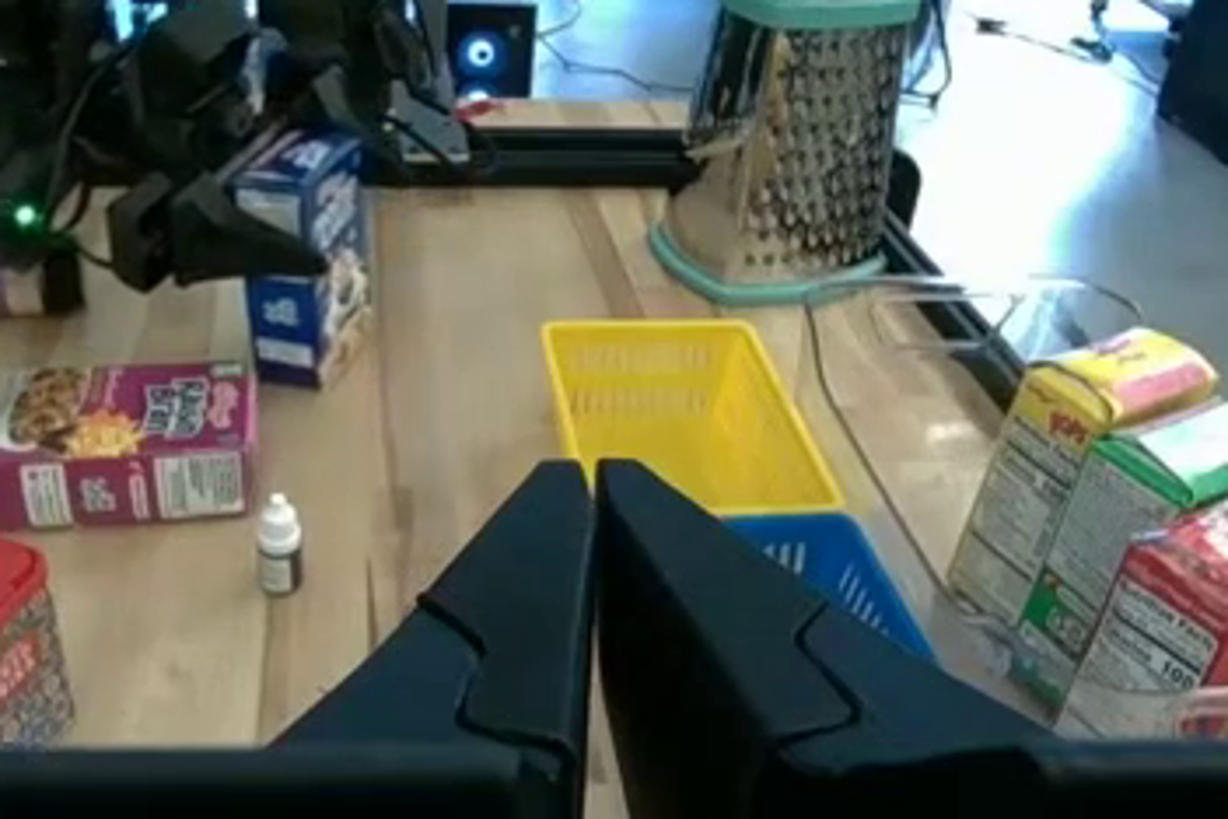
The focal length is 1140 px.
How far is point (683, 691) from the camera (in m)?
0.072
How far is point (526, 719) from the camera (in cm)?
6.0
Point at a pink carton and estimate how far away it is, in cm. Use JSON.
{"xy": [117, 442], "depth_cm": 51.2}
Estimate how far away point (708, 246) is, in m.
0.753
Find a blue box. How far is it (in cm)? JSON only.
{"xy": [295, 187], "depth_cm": 59.2}
